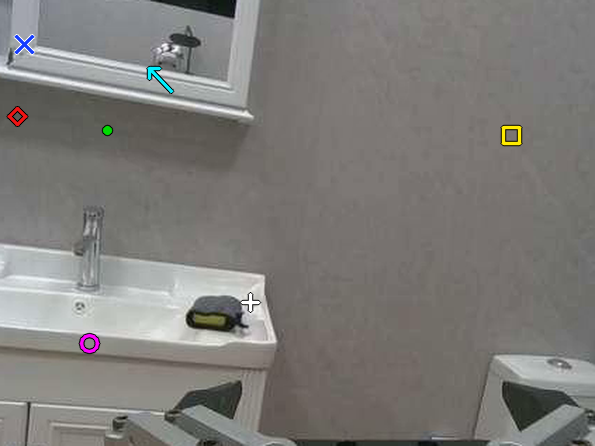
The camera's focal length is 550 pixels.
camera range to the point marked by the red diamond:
1.30 metres
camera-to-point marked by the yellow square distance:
1.44 metres
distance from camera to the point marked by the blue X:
1.18 metres
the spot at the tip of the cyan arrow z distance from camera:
1.25 metres
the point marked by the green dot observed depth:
1.32 metres
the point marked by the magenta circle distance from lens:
0.90 metres
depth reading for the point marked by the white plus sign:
1.32 metres
